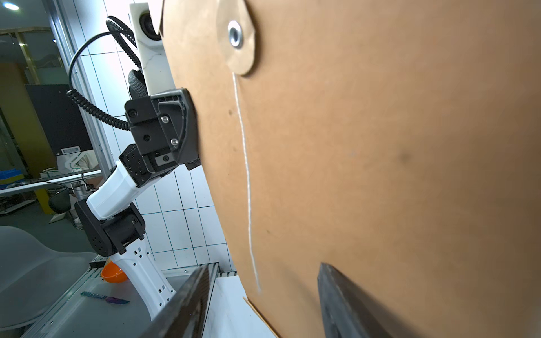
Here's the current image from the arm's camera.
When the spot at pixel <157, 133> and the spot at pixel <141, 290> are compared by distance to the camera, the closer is the spot at pixel <157, 133>.
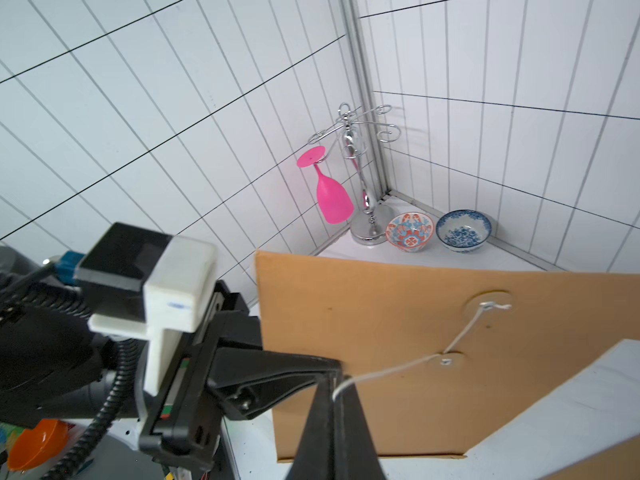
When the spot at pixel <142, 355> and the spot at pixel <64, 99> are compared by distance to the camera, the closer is the spot at pixel <142, 355>.
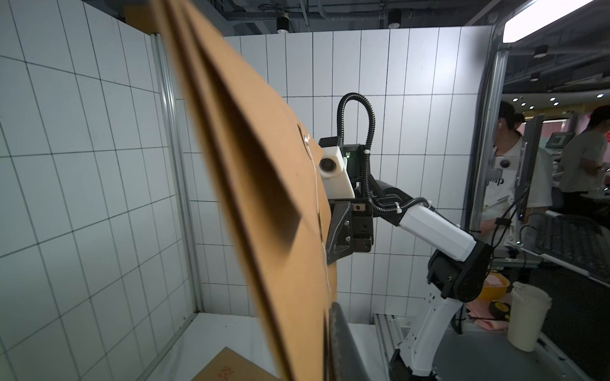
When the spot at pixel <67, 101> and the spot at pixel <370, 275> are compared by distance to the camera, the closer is the spot at pixel <67, 101>.
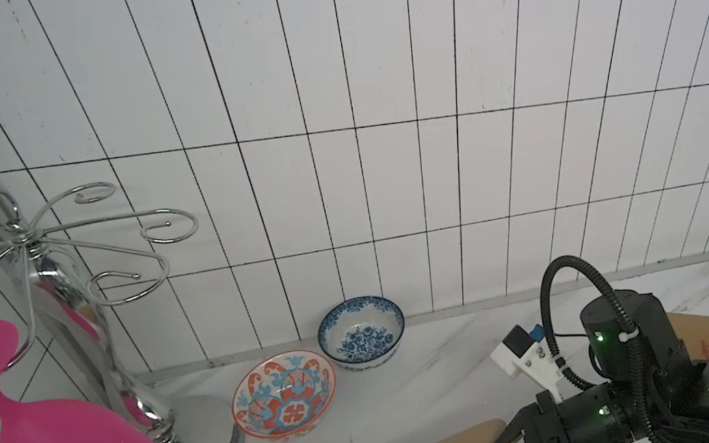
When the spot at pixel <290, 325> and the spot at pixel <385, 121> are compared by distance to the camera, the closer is the spot at pixel <385, 121>.
